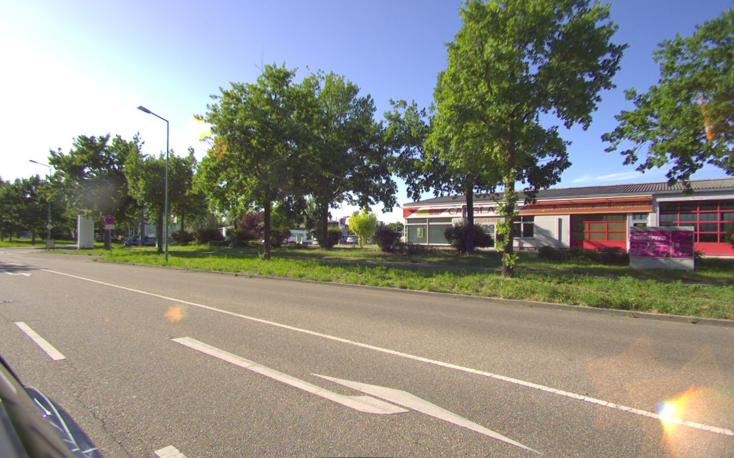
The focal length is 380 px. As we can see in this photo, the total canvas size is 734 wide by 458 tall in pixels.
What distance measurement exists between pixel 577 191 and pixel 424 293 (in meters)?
26.4

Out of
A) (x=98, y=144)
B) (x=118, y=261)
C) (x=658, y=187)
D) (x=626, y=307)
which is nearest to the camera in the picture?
(x=626, y=307)

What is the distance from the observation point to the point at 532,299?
9557mm

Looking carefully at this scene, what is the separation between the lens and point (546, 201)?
2923cm

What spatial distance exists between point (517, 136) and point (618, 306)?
4862mm

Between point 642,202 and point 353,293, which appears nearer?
point 353,293

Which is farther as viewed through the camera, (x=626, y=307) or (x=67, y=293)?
(x=67, y=293)

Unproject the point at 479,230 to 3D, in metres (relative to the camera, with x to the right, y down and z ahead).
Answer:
(6.82, 0.16, 21.99)

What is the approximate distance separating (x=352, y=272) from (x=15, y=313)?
9875 mm

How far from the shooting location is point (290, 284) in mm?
13817

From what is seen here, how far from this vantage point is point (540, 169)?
19060mm

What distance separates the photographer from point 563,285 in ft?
35.9

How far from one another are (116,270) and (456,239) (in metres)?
18.4

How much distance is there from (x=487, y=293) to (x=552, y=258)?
10.8 m

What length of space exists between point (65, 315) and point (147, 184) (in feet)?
74.3

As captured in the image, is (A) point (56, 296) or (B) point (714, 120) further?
(B) point (714, 120)

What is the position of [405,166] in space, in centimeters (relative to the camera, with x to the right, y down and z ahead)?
(243, -331, 2106)

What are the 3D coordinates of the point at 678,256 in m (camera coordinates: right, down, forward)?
(12.04, 1.05, 14.47)

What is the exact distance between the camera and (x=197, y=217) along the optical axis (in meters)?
43.3

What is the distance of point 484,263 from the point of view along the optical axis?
18683mm

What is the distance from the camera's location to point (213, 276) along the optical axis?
17214mm

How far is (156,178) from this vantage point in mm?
27400

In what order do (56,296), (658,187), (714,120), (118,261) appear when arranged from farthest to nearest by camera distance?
(658,187) > (118,261) > (714,120) > (56,296)
